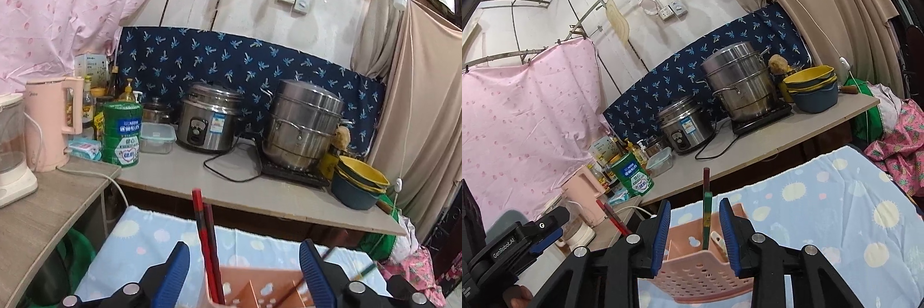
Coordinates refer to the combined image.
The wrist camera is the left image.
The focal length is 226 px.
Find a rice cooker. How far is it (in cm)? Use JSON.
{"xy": [210, 119], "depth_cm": 80.8}
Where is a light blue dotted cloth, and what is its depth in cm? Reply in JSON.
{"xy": [155, 236], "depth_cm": 43.9}
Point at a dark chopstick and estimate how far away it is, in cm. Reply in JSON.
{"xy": [295, 287], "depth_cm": 27.9}
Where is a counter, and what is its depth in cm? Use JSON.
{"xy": [279, 200], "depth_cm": 70.5}
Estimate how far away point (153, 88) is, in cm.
102.8
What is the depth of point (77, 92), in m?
0.413
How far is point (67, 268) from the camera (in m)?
0.489
